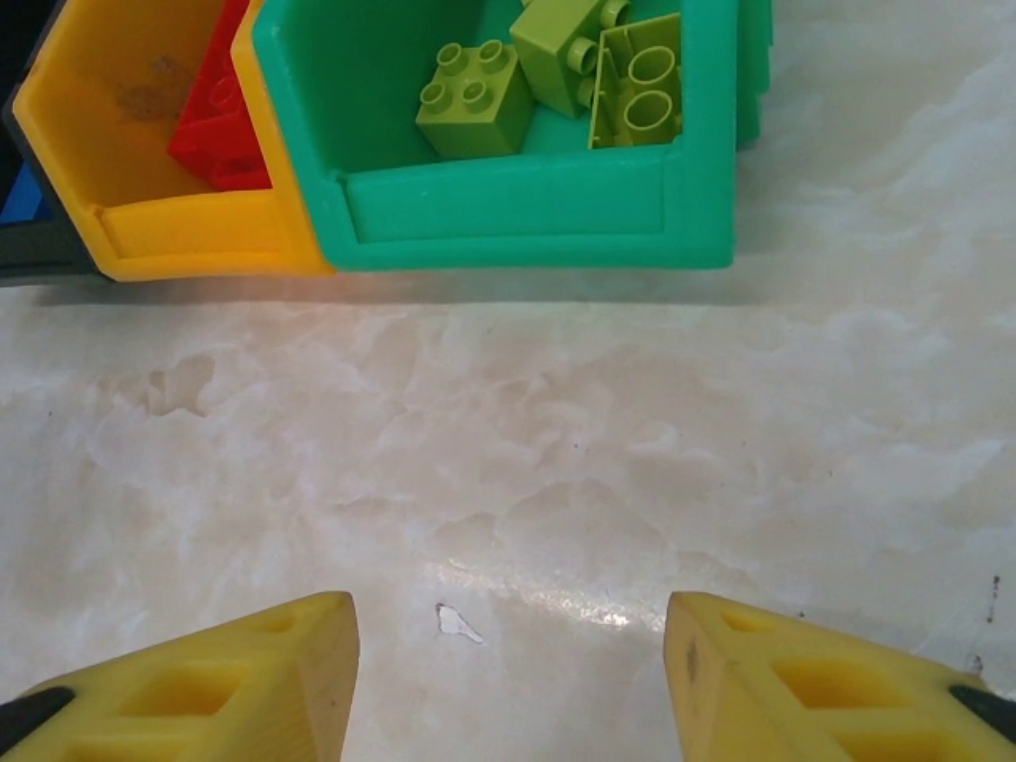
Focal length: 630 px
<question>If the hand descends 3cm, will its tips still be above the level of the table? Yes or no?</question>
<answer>yes</answer>
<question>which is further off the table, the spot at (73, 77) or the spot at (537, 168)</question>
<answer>the spot at (73, 77)</answer>
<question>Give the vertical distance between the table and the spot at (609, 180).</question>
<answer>about 4.2cm</answer>
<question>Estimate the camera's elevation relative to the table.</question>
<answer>about 16.1cm</answer>
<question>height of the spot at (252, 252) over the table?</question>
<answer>about 3.4cm</answer>
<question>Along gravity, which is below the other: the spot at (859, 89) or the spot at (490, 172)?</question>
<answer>the spot at (859, 89)</answer>
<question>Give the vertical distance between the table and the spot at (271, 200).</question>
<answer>about 4.7cm</answer>
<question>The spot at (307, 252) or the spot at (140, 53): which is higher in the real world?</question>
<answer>the spot at (140, 53)</answer>
